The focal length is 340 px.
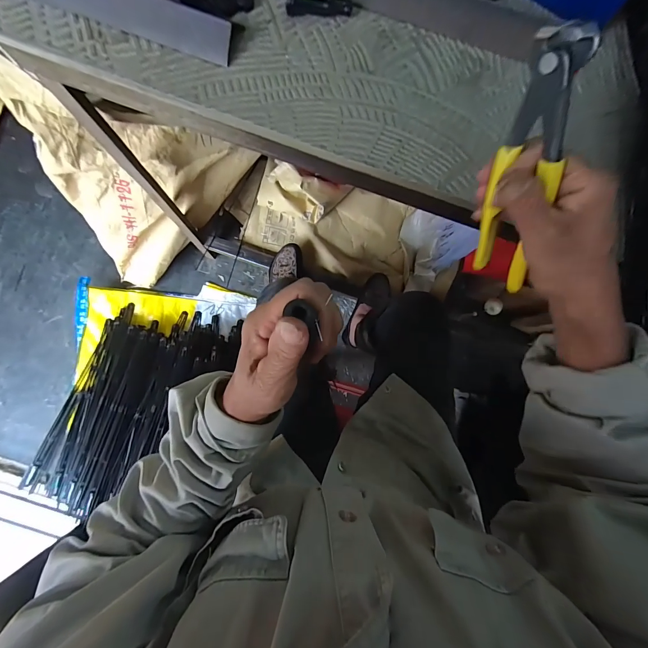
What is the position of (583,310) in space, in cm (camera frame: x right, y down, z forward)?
(17.5, -0.9, 22.6)

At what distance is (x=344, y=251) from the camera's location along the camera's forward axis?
105.5 cm

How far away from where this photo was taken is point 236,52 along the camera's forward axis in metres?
0.34

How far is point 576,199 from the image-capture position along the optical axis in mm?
204

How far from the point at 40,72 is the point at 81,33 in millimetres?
97

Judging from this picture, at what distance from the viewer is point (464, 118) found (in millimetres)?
352

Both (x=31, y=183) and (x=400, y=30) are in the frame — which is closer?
(x=400, y=30)

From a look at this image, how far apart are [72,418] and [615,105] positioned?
1385 millimetres

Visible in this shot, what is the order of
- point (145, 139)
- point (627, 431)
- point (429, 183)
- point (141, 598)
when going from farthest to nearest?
point (145, 139), point (429, 183), point (627, 431), point (141, 598)

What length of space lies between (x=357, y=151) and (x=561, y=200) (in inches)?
7.79

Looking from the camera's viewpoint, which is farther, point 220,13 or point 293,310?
point 220,13

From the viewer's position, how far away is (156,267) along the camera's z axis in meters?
1.01

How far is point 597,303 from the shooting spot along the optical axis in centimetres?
22.3

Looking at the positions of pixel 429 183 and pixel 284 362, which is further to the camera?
pixel 429 183

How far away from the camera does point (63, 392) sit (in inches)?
41.78

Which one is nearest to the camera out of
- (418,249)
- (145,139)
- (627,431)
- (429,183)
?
(627,431)

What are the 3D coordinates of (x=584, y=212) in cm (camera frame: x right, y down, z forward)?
(15.6, -6.7, 20.1)

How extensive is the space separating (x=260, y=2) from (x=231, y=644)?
0.53 meters

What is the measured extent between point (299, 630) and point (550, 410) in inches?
9.71

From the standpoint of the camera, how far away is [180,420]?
263mm

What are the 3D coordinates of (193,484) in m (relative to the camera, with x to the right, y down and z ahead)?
(-0.100, 0.123, 0.257)

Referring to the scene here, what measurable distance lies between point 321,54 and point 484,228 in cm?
25.9

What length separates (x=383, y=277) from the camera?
975 mm
